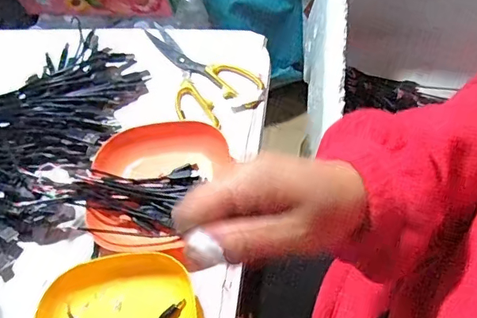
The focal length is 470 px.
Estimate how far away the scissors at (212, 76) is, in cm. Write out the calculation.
Edges: (140, 26), (267, 90)
True size parallel to the image plane ~ 16.4 cm
Size in pixels = sqrt((267 - 140)**2 + (90 - 26)**2) = 142 px
Distance = focal length * true size / size in pixels = 470 * 16.4 / 142 = 54.3 cm
